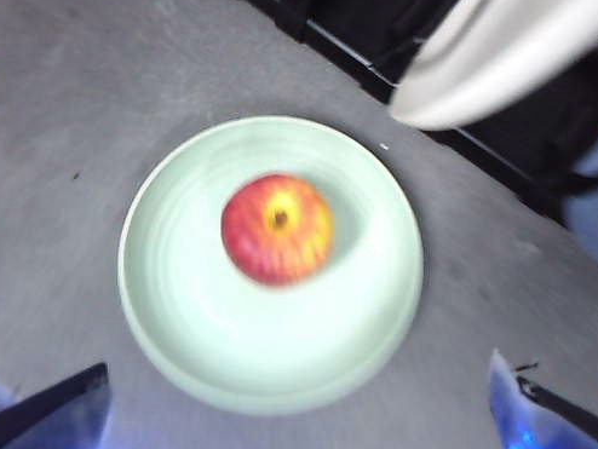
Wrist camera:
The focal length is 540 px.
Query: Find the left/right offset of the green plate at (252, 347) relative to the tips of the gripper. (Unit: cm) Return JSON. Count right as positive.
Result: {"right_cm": -3.6}
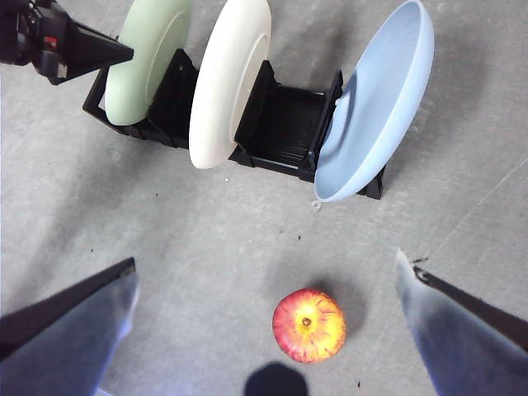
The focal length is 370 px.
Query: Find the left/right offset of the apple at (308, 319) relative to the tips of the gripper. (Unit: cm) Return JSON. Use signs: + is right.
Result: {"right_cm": 3.7}
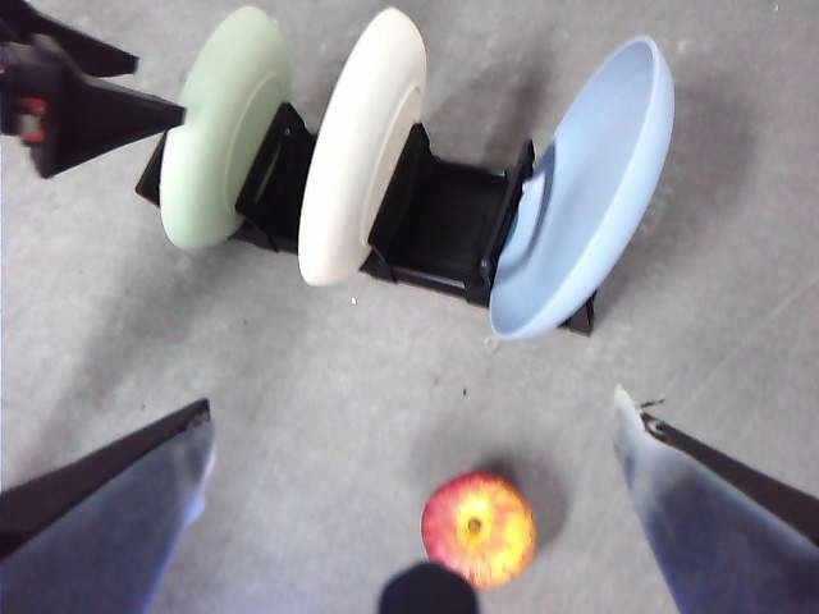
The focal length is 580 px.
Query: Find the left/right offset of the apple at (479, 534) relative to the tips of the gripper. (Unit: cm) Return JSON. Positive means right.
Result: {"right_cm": 3.7}
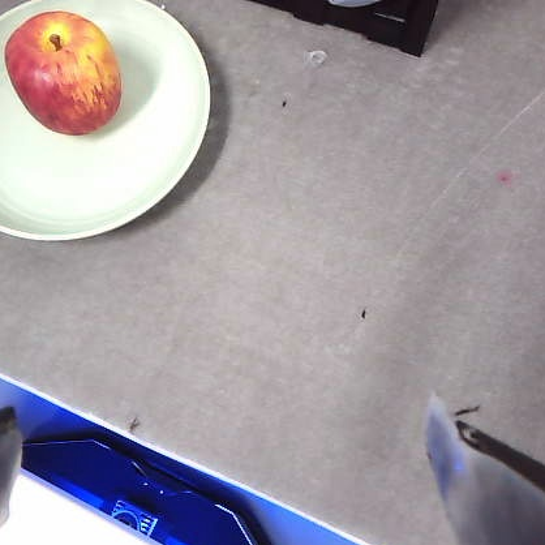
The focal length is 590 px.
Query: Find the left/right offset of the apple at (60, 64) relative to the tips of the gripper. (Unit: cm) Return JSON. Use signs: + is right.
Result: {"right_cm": -10.4}
